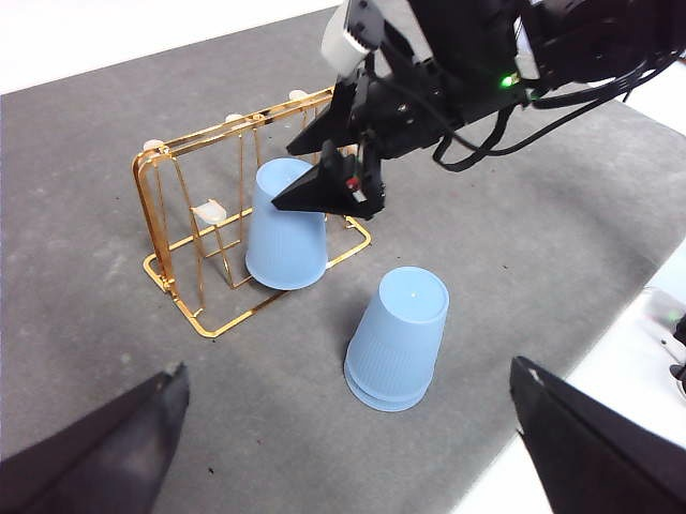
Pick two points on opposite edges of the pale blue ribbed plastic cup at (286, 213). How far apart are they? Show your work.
Physical size ~ 12.7 cm
Endpoints: (286, 157), (286, 289)
Size in the image = 289 - 157 = 132 px
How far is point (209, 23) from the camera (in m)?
0.869
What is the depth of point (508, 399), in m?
0.476
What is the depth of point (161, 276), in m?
0.521
